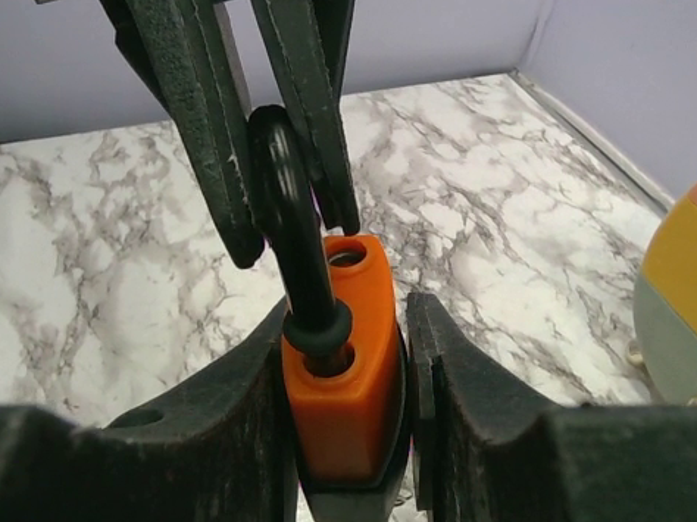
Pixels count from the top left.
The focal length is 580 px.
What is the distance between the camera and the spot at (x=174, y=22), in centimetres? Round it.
8cm

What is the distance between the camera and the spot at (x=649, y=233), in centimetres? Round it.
63cm

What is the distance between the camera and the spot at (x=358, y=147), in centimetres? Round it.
70cm

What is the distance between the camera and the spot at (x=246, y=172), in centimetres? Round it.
8cm

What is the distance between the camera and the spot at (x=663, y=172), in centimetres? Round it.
68cm

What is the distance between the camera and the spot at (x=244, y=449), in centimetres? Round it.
7cm

